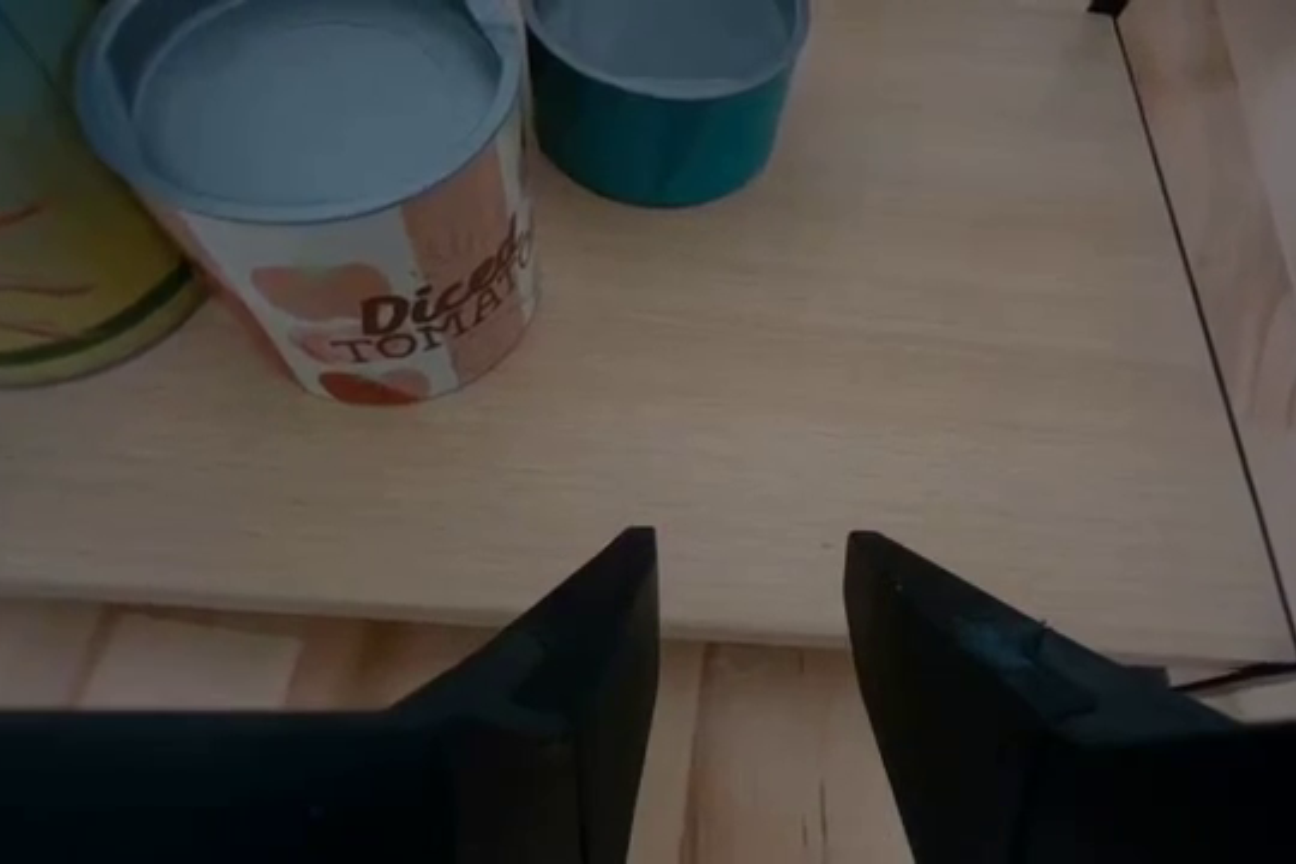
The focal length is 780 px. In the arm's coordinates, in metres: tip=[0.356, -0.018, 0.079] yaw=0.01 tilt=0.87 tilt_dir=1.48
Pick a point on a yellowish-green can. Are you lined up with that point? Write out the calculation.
Yellowish-green can: pixel (22, 229)
Spot straight below the gripper: (702, 698)
Offset right in the picture ~ -0.124 m
Offset up in the picture ~ 0.058 m
Picture right, in the arm's axes = (cos(yaw), sin(yaw)) = (cos(0.01), sin(0.01)) = (1.000, 0.010)
Picture up, in the arm's axes = (-sin(yaw), cos(yaw)) = (-0.010, 1.000)
Move = offset right * picture right + offset up * picture up = -0.124 * (1.000, 0.010) + 0.058 * (-0.010, 1.000) = (-0.125, 0.057) m
Goal = tip + move = (0.356, -0.018) + (-0.125, 0.057) = (0.231, 0.039) m
Length of the move = sqrt((-0.125)**2 + 0.057**2) = 0.137 m
Lined up (within 0.02 m)? 0.137 >= 0.02, so no
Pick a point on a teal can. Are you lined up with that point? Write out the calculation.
Teal can: pixel (654, 87)
Spot straight below the gripper: (702, 698)
Offset right in the picture ~ -0.019 m
Offset up in the picture ~ 0.108 m
Picture right, in the arm's axes = (cos(yaw), sin(yaw)) = (cos(0.01), sin(0.01)) = (1.000, 0.010)
Picture up, in the arm's axes = (-sin(yaw), cos(yaw)) = (-0.010, 1.000)
Move = offset right * picture right + offset up * picture up = -0.019 * (1.000, 0.010) + 0.108 * (-0.010, 1.000) = (-0.020, 0.108) m
Goal = tip + move = (0.356, -0.018) + (-0.020, 0.108) = (0.336, 0.090) m
Length of the move = sqrt((-0.020)**2 + 0.108**2) = 0.110 m
Lined up (within 0.02 m)? 0.110 >= 0.02, so no
